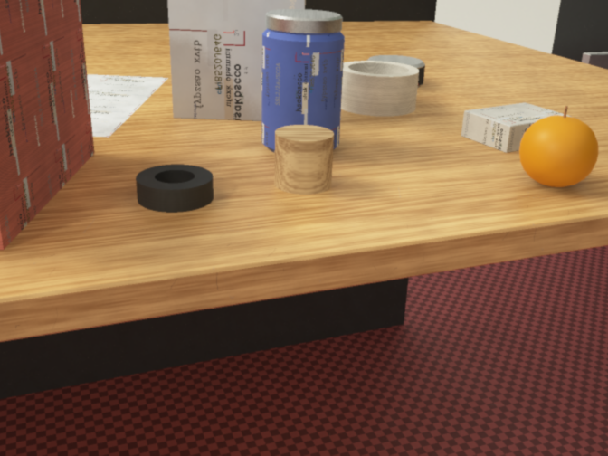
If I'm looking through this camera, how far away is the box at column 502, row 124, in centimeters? 71.5 cm.
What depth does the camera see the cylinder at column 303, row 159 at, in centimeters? 57.8 cm.
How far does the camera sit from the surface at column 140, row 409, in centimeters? 167.7 cm.
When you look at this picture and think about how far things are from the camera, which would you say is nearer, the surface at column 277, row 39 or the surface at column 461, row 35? The surface at column 277, row 39.
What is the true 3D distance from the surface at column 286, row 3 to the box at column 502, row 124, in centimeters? 26.4 cm.
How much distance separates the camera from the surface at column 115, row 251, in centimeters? 48.0 cm.
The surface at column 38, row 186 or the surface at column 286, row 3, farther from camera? The surface at column 286, row 3.
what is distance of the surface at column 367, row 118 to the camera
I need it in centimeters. 83.0 cm.
